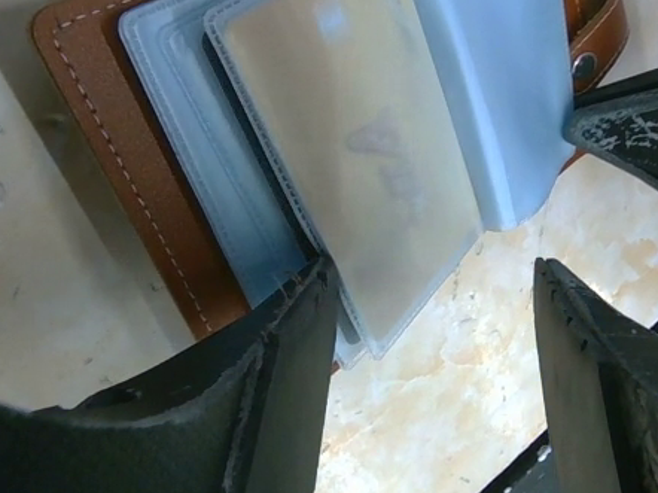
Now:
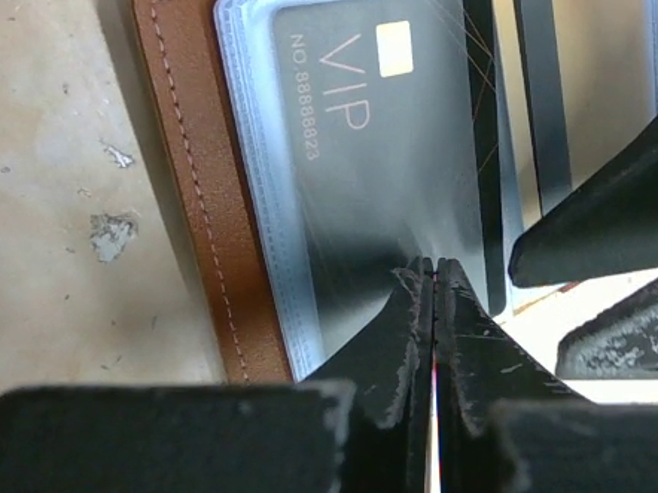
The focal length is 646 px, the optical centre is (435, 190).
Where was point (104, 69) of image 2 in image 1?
out of view
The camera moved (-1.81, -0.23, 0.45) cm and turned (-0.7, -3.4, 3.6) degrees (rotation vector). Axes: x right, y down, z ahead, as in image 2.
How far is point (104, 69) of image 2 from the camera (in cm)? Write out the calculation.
Match in image 1: out of view, so can't triangulate
Estimated depth ≈ 11.2 cm
